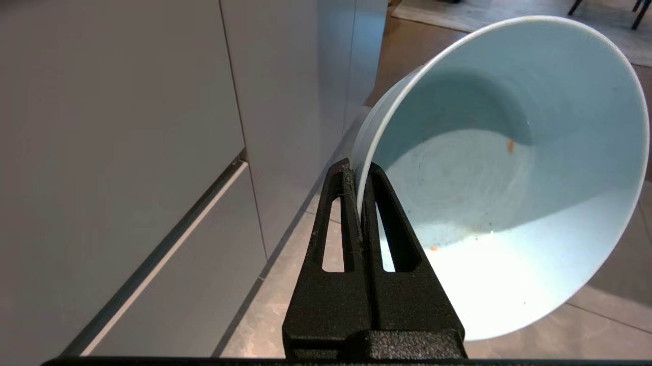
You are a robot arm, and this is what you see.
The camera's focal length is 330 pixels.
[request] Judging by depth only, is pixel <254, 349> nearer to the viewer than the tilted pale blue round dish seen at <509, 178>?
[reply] No.
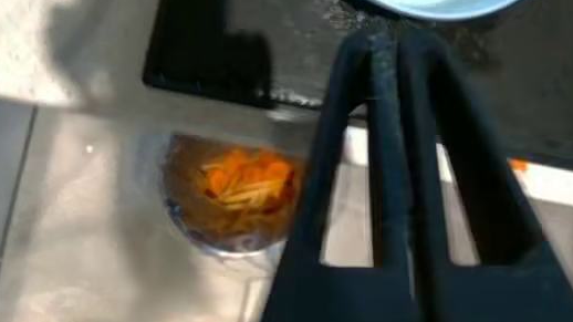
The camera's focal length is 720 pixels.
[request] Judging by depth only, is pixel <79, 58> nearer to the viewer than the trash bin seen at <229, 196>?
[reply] Yes.
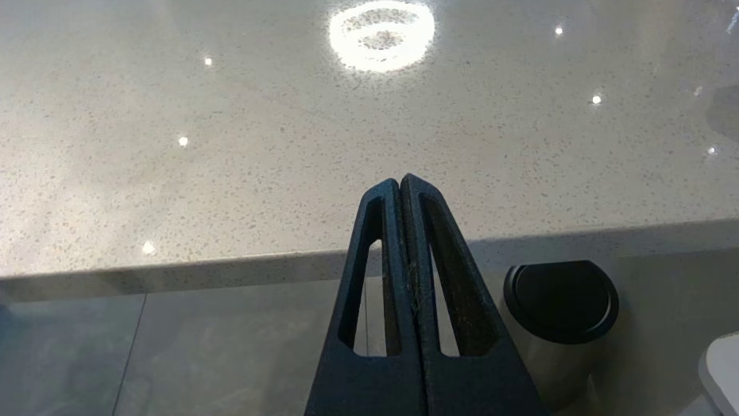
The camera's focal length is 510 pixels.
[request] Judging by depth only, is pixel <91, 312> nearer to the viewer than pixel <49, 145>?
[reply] No.
